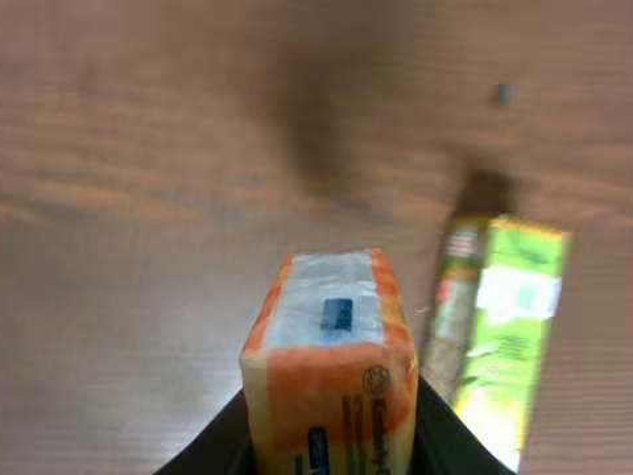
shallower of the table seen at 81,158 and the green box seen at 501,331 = The green box.
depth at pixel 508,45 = 10 inches.
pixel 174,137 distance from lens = 9 inches.
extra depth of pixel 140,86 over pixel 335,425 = 7 inches.
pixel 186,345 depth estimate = 10 inches.
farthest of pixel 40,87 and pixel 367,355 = Pixel 40,87.
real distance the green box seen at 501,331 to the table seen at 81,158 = 9 inches.
